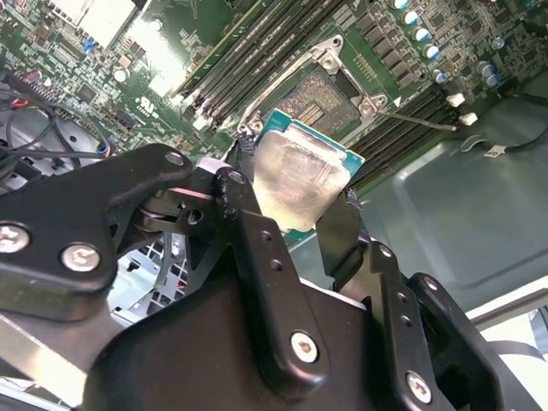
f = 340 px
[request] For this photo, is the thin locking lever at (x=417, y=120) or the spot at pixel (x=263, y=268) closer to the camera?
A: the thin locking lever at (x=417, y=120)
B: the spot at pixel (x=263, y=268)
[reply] B
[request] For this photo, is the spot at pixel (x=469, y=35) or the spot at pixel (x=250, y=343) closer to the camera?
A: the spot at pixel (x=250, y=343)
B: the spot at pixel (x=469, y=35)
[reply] A
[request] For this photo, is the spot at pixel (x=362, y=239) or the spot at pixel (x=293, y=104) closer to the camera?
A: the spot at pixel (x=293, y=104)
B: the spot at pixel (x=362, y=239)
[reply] B
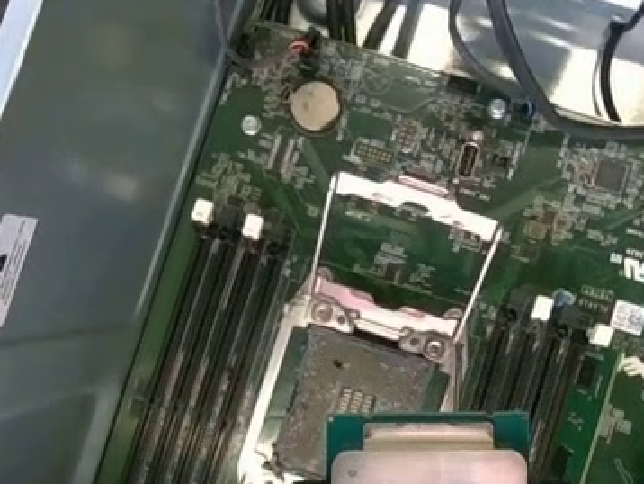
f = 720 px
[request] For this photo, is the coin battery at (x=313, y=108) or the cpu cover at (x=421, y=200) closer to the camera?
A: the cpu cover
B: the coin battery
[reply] A
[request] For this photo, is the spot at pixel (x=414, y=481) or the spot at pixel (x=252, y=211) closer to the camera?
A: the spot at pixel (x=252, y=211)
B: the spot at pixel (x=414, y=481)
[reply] B
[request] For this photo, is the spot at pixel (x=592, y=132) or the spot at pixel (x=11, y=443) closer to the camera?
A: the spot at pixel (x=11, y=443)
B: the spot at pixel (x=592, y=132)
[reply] A
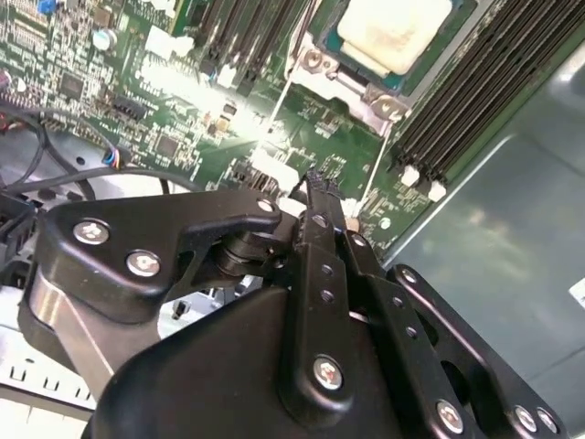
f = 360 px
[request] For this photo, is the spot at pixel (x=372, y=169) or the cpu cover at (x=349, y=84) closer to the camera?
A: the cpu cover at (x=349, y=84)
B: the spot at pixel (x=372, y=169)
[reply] A
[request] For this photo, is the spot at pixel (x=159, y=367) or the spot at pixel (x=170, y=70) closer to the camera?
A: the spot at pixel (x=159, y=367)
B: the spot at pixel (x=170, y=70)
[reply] A
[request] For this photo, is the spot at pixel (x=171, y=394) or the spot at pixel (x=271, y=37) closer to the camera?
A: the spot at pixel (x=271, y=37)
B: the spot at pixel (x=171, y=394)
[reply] B
